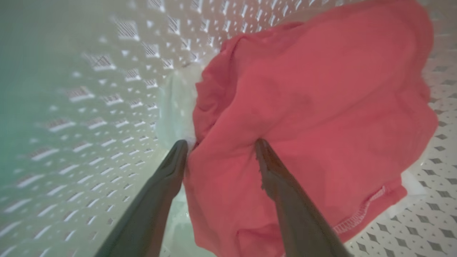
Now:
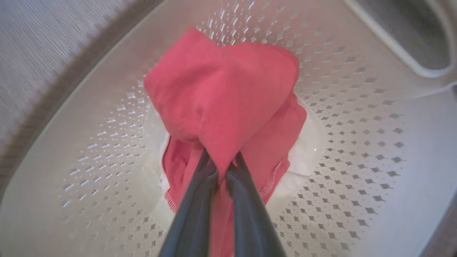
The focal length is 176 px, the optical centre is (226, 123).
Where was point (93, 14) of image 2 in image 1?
out of view
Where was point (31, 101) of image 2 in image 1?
out of view
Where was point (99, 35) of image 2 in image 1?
out of view
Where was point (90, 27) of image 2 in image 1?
out of view
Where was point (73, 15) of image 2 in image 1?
out of view
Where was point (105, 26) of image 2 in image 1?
out of view
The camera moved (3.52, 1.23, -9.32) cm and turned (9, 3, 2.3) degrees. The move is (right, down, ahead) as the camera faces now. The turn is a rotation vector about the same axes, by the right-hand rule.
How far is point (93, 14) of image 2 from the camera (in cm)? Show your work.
In image 1: out of view, so can't triangulate
Depth ≈ 26.2 cm
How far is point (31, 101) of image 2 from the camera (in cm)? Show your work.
In image 1: out of view, so can't triangulate
Depth ≈ 24.9 cm
